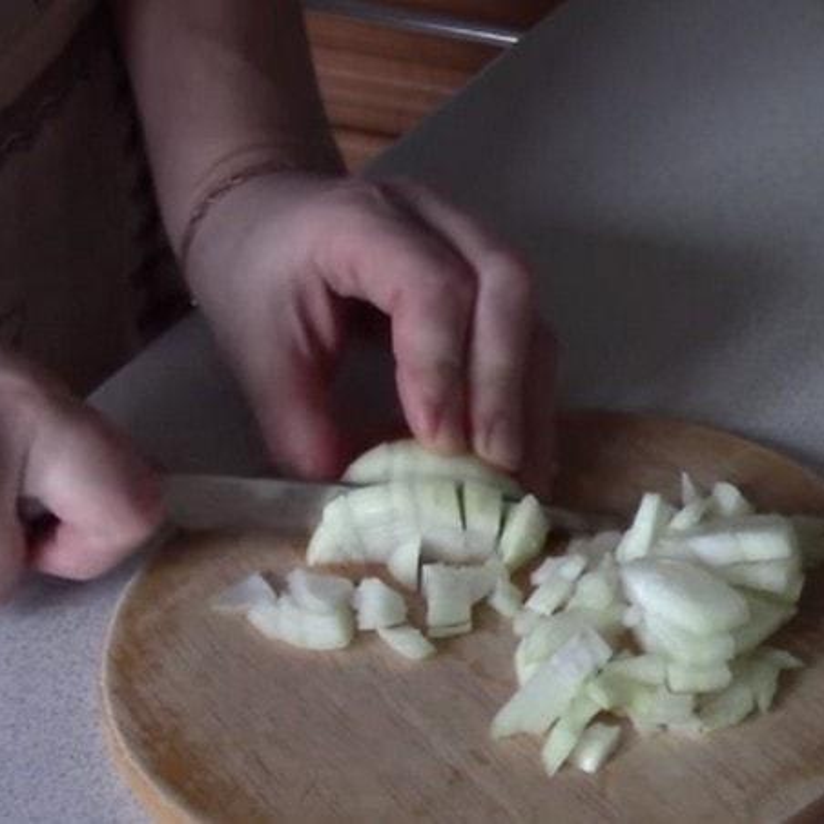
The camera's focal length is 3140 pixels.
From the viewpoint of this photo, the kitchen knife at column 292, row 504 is 42.1 inches away.
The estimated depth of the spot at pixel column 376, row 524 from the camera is 41.6 inches.
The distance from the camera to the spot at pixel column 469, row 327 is 42.5 inches.
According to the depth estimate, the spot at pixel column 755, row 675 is 39.2 inches from the camera.
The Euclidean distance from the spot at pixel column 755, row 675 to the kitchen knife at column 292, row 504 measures 6.9 inches.
